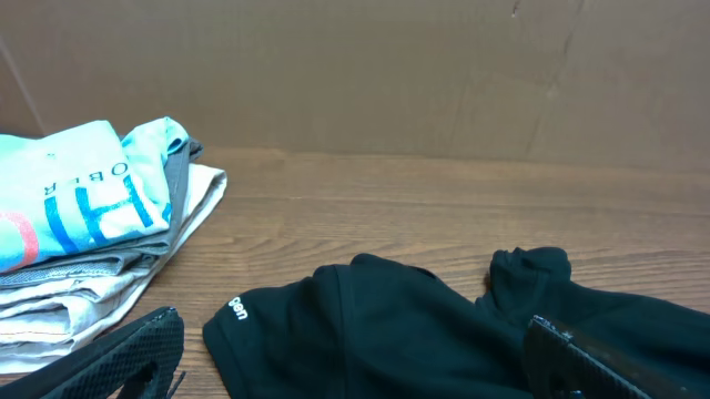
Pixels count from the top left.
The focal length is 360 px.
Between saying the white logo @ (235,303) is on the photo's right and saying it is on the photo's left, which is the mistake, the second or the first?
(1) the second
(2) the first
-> 2
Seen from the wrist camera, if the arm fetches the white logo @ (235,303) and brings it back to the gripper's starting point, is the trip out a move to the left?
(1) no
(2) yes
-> 2
